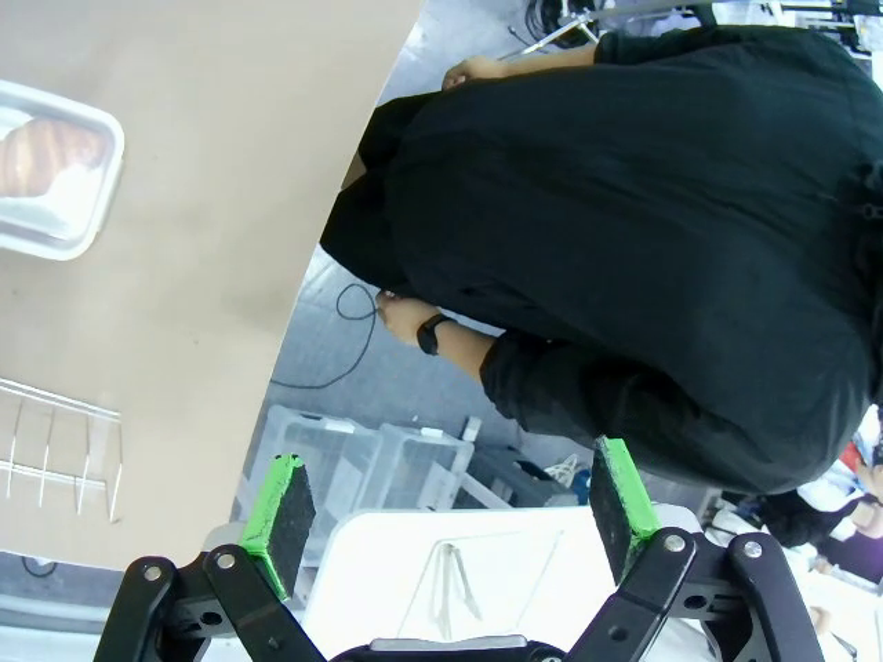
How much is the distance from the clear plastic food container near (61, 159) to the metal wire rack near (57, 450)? 29.7 centimeters
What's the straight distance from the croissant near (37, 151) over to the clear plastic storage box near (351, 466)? 149.0 centimeters
